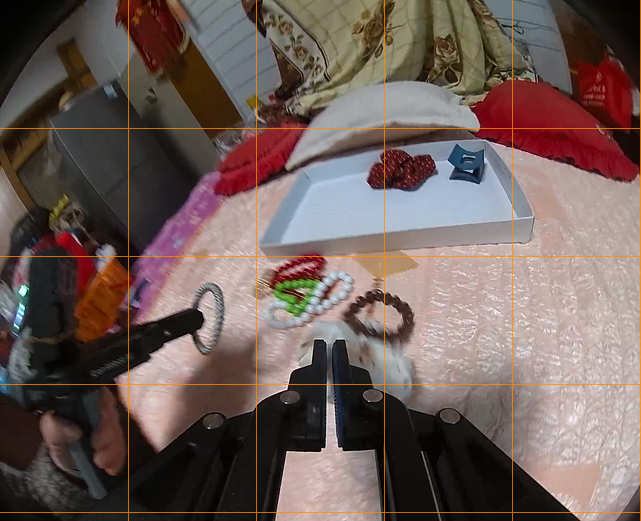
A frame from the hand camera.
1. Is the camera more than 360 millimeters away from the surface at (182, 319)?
no
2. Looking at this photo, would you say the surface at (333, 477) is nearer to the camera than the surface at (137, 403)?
yes
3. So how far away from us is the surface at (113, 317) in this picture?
around 546 millimeters
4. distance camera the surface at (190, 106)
around 1116 millimeters
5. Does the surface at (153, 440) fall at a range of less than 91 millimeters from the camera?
no
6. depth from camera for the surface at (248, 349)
around 260 millimeters
